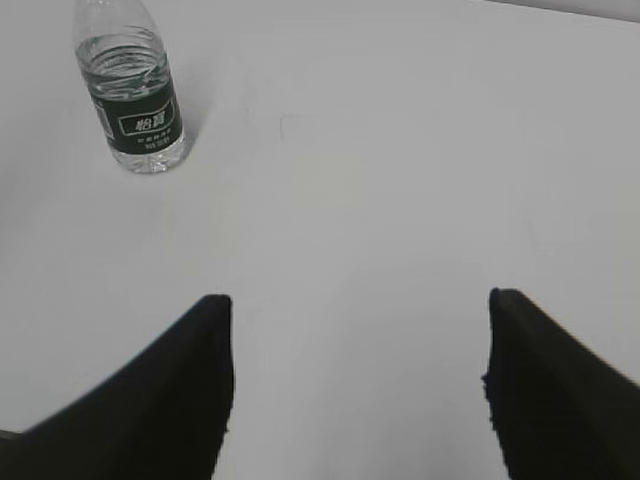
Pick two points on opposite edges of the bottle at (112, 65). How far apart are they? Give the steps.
Physical size ≈ 5.7 cm
Edges: (83, 77), (164, 47)
Apparent size = sqrt((164 - 83)^2 + (77 - 47)^2) = 86 px
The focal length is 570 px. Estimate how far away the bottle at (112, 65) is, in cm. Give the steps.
Depth = focal length * physical size / apparent size = 570 * 5.7 / 86 = 37.8 cm
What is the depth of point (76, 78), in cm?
52.5
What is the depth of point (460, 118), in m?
0.549
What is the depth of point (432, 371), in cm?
37.9
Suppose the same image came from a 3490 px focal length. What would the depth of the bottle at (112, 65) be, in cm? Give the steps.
Depth = focal length * physical size / apparent size = 3490 * 5.7 / 86 = 231.3 cm
